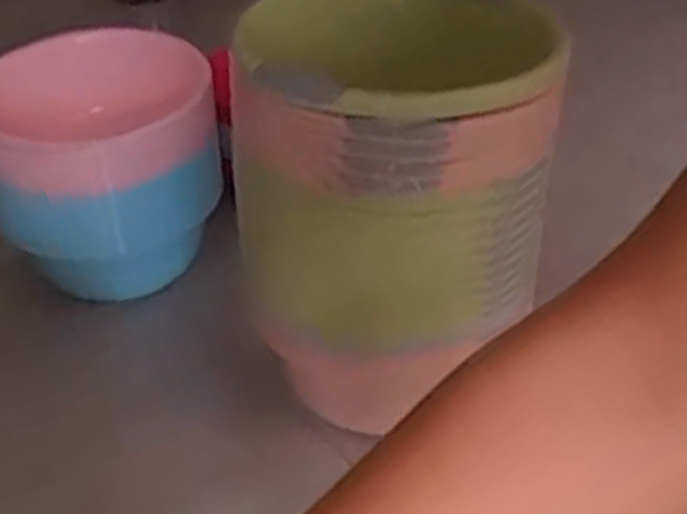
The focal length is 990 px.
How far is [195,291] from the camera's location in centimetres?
142.0

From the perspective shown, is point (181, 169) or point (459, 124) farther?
point (181, 169)

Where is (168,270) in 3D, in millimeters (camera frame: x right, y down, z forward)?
(-246, 19, 1386)

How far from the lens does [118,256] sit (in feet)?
4.314

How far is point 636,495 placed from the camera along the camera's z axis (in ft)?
1.159

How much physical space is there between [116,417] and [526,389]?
3.383 feet

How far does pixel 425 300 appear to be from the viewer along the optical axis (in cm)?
102.5

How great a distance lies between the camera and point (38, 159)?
1206mm

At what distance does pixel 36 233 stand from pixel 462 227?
1.804ft

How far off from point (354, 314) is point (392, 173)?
5.91 inches

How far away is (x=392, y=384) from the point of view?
42.72 inches

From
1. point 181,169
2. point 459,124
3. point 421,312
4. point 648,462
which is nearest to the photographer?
point 648,462

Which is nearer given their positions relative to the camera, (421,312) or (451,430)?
(451,430)

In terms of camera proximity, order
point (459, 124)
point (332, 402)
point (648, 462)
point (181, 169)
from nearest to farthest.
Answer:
1. point (648, 462)
2. point (459, 124)
3. point (332, 402)
4. point (181, 169)

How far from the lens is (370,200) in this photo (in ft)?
3.091

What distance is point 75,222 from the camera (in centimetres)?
122.7

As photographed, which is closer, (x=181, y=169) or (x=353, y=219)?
(x=353, y=219)

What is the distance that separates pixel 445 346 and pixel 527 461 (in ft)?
2.429

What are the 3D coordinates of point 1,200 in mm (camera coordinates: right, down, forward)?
(-412, -68, 1180)

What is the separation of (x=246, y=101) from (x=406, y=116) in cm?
24.9

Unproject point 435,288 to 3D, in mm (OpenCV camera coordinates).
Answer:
(94, 32, 1021)

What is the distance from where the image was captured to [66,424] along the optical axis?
125.5 centimetres

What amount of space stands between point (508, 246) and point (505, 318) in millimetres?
115
